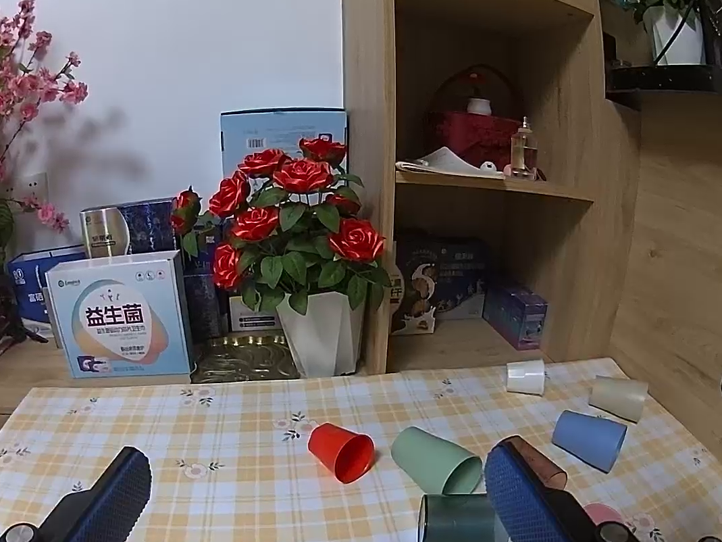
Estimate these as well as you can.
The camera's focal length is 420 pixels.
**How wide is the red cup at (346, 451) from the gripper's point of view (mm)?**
56 millimeters

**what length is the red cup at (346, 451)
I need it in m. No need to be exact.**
0.09 meters

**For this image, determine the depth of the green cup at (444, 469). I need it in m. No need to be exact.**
0.44 meters

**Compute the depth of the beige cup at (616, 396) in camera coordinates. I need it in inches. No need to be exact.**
23 inches

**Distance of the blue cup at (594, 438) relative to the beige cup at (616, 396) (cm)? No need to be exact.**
17 centimeters

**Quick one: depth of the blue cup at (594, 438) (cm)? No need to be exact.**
47 centimeters

